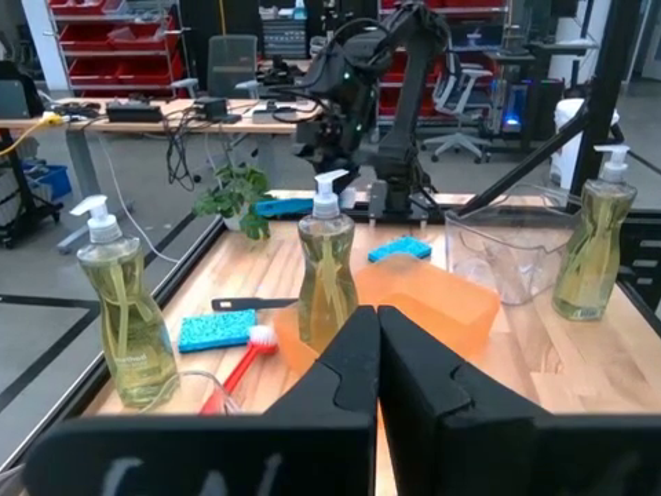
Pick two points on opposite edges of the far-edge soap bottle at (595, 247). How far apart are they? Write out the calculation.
Actual size ≈ 25.2 cm
Edge pixels: (574, 320), (625, 146)
Size in pixels = sqrt((625 - 574)^2 + (320 - 146)^2) = 181 px
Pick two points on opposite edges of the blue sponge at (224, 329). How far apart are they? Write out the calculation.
Actual size ≈ 9.7 cm
Edge pixels: (179, 335), (250, 326)
Size in pixels = sqrt((250 - 179)^2 + (335 - 326)^2) = 72 px
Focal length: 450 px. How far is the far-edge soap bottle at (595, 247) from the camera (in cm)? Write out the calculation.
Distance = focal length * actual size / size in pixels = 450 * 25.2 / 181 = 62.7 cm
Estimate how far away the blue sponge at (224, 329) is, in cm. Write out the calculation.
Distance = focal length * actual size / size in pixels = 450 * 9.7 / 72 = 60.6 cm
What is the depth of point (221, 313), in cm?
65.2
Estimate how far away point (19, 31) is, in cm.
456.9
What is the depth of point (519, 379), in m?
0.546
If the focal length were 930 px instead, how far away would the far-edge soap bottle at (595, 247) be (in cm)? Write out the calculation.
Distance = focal length * actual size / size in pixels = 930 * 25.2 / 181 = 129.5 cm
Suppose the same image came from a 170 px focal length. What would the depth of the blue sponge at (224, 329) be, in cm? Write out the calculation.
Distance = focal length * actual size / size in pixels = 170 * 9.7 / 72 = 22.9 cm
